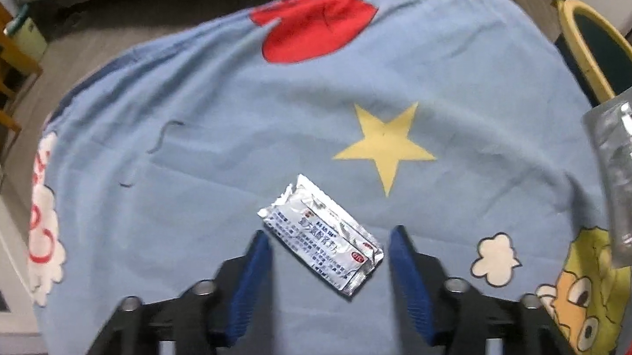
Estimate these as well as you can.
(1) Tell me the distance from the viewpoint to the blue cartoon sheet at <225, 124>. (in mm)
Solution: 146 millimeters
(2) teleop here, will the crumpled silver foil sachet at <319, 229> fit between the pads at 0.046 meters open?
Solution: Yep
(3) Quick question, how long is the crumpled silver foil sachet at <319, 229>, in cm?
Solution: 5.9 centimeters
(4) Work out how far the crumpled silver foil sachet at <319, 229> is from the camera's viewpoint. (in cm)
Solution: 12.6 centimeters
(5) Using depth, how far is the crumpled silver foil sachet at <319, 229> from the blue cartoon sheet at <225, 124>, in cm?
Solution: 8.0 centimeters
